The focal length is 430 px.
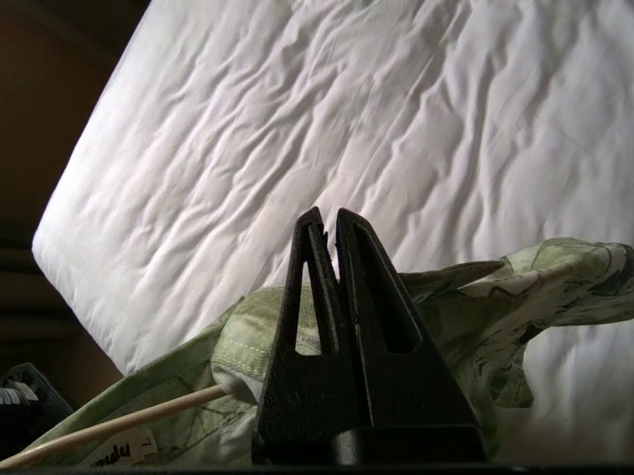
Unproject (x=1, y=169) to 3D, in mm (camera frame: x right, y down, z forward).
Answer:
(-1071, -232, 1386)

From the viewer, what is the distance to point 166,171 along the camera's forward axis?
0.662m

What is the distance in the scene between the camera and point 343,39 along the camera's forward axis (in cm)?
56.0

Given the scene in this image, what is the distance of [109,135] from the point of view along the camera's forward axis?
749mm

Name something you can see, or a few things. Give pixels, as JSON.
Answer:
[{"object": "hanger", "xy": [127, 419]}, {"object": "shirt", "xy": [568, 284]}]

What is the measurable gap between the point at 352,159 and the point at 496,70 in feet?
0.597

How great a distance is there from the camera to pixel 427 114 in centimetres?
49.3

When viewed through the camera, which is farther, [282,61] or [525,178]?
[282,61]

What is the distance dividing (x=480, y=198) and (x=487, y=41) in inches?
7.13

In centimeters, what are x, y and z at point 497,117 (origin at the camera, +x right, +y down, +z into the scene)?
(19.0, -12.7, 45.6)

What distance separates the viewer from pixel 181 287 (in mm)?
601

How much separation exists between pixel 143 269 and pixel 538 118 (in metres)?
0.560

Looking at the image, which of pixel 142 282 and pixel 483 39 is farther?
pixel 142 282

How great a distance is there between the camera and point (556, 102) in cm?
43.1

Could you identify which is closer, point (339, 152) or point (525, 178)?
point (525, 178)

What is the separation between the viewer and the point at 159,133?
0.687m

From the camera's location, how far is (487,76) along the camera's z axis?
18.46 inches

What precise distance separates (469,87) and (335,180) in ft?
0.598
